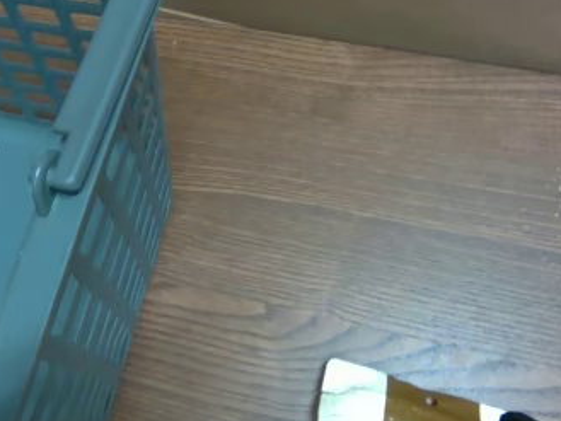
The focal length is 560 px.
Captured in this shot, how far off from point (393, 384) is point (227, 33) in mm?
346

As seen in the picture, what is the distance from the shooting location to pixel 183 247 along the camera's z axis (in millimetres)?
450

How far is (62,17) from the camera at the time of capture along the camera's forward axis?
12.29 inches

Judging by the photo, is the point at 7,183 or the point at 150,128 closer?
the point at 150,128

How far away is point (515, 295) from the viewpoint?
0.44 m

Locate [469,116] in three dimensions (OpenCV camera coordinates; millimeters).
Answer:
(159, -79, 500)

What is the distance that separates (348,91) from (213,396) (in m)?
0.29

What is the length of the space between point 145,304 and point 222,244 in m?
0.08

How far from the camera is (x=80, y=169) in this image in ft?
0.54

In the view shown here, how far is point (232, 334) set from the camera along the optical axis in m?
0.42

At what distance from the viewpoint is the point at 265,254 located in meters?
0.45

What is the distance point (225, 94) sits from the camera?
506 mm

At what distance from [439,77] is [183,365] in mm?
333

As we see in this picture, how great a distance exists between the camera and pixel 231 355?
1.370 feet

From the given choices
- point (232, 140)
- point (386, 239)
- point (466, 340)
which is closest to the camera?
point (466, 340)

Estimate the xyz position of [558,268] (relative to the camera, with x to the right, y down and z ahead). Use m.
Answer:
(0.211, 0.045, 0.450)

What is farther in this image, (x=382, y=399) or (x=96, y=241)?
(x=382, y=399)

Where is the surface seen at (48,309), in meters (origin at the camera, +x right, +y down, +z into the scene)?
(-0.066, 0.028, 0.149)

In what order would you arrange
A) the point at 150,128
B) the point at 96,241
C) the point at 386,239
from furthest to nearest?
1. the point at 386,239
2. the point at 150,128
3. the point at 96,241

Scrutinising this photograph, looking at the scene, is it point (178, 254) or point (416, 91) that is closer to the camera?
point (178, 254)

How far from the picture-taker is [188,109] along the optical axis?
19.67 inches

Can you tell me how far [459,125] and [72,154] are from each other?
39.9 cm

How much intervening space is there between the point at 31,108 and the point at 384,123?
0.30 metres
